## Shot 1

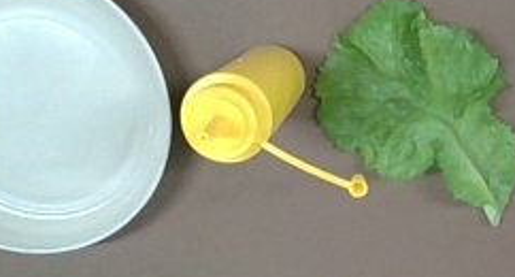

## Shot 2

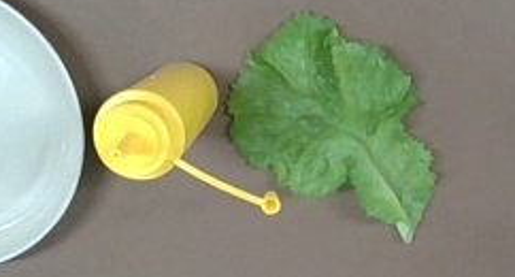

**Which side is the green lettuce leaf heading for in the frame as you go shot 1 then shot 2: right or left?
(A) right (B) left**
(B)

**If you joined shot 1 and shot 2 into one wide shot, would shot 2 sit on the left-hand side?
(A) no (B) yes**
(A)

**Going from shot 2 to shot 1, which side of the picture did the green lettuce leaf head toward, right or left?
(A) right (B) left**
(A)

